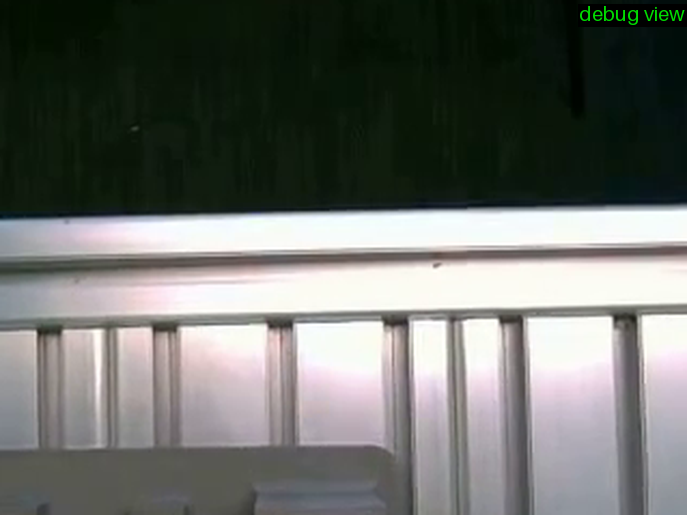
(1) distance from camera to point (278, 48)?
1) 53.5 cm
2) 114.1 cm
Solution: 2
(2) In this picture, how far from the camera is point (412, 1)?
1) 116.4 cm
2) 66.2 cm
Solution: 1
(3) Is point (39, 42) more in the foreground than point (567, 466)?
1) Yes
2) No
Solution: 2
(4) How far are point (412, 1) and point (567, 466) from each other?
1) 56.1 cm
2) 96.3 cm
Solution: 2
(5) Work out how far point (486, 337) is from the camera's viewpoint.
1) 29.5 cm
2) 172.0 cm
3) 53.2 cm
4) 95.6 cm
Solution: 1
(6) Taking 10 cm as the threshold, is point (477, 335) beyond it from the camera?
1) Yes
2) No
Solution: 1
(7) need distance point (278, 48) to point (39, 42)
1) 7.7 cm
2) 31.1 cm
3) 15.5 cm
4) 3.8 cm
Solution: 2
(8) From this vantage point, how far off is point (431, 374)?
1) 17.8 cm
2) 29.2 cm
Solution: 2
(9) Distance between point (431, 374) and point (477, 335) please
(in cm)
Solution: 2.1 cm.
